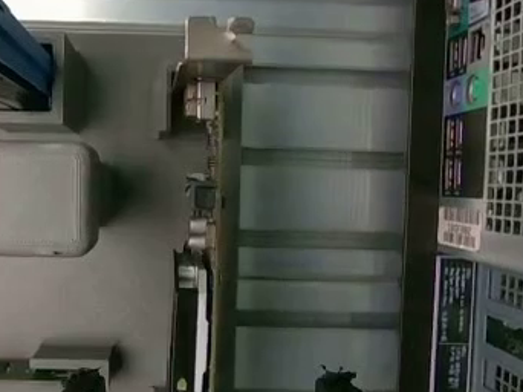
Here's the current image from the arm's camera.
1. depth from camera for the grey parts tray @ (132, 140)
28.4 cm
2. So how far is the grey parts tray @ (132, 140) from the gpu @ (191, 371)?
12.0 cm
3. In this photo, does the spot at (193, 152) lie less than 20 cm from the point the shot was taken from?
no
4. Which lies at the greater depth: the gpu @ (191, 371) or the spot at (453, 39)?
the spot at (453, 39)
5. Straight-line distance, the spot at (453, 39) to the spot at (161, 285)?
17.6 cm
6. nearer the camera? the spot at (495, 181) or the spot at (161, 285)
the spot at (495, 181)
